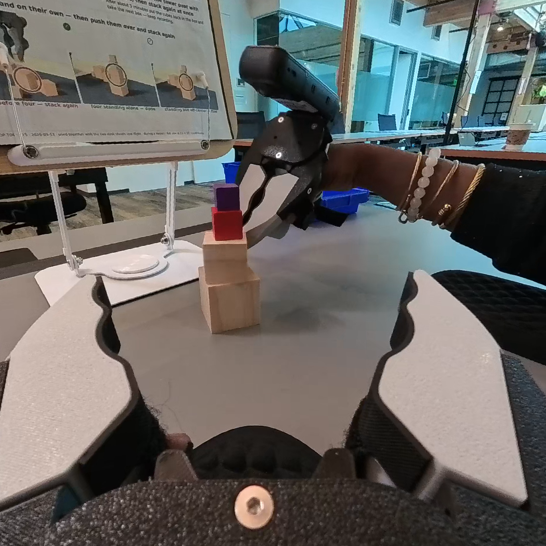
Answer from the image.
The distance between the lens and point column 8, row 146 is 28.4 cm.
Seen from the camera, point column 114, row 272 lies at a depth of 41.3 cm.
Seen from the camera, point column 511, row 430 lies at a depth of 6.6 cm.
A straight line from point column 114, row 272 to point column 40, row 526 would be 40.6 cm long.
